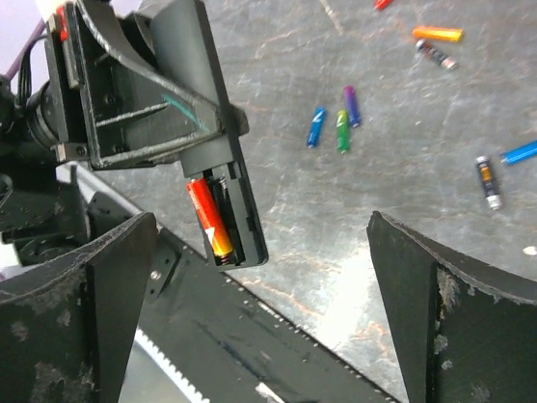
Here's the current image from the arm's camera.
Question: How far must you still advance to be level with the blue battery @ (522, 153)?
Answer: 113 mm

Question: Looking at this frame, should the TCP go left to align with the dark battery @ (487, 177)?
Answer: no

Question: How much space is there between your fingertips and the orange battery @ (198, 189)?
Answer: 62 mm

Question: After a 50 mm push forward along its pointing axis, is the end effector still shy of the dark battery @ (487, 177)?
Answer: yes

